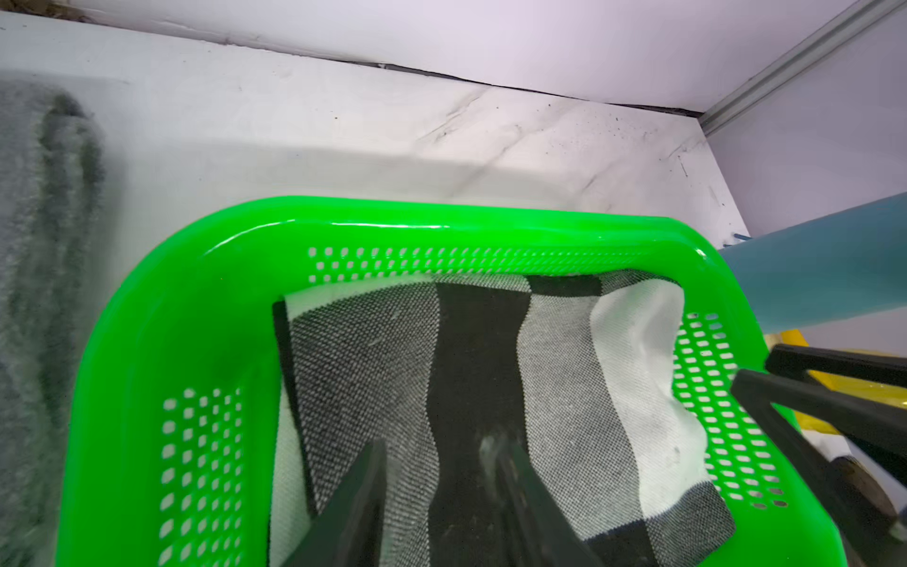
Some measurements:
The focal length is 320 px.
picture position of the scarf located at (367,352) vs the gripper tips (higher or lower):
higher
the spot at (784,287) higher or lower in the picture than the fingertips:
higher
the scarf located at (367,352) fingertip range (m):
0.098
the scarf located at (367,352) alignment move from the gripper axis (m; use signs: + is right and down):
-0.046, 0.029
